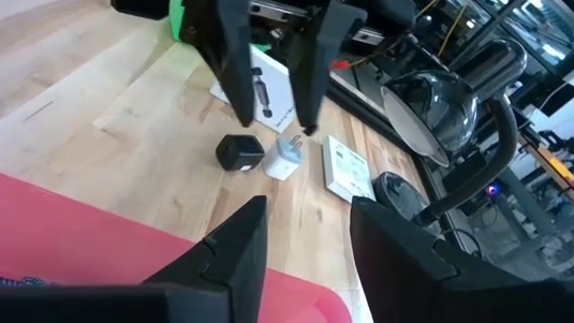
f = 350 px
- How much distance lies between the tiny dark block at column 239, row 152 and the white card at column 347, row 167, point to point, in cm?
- 20.3 cm
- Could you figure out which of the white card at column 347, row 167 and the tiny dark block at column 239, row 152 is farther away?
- the white card
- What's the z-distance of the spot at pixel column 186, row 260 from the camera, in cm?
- 6.7 cm
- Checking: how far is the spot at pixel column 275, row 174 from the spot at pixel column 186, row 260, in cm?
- 35.1 cm
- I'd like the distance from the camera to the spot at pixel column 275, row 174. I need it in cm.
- 41.7 cm
